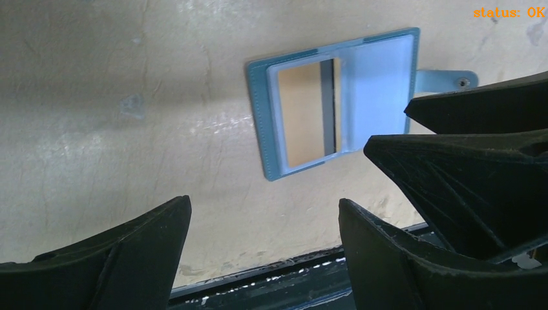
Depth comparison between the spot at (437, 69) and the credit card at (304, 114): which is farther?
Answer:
spot at (437, 69)
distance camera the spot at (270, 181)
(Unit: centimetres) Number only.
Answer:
25.2
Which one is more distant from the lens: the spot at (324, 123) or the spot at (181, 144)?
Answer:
spot at (324, 123)
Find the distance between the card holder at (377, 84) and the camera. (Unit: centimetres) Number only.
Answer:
24.5
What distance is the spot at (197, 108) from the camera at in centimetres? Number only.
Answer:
20.2
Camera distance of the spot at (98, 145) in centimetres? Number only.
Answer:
18.6
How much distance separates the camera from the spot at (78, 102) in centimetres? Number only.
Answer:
17.2
